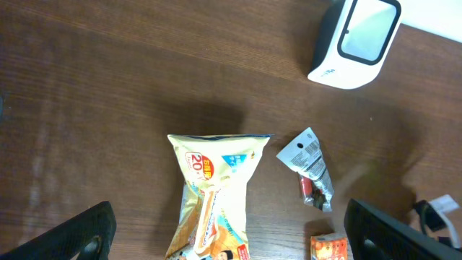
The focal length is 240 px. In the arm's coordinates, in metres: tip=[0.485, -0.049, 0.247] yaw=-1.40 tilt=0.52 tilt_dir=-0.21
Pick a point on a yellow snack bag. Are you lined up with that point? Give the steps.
Yellow snack bag: pixel (219, 158)
Spot straight below the gripper: (198, 162)
Error right in the picture ≈ 0.025 m
Error up in the picture ≈ 0.004 m
Picture right, in the arm's axes = (cos(yaw), sin(yaw)) = (cos(-1.40), sin(-1.40)) = (0.170, -0.985)
Picture up, in the arm's axes = (-sin(yaw), cos(yaw)) = (0.985, 0.170)
Move = error right × picture right + error up × picture up = 0.025 × (0.170, -0.985) + 0.004 × (0.985, 0.170) = (0.008, -0.024) m
Goal = tip + move = (0.485, -0.049) + (0.008, -0.024) = (0.493, -0.073) m
Distance to move = √(0.008² + (-0.024)²) = 0.025 m
Lined up (within 0.02 m)? 0.025 ≥ 0.02, so no
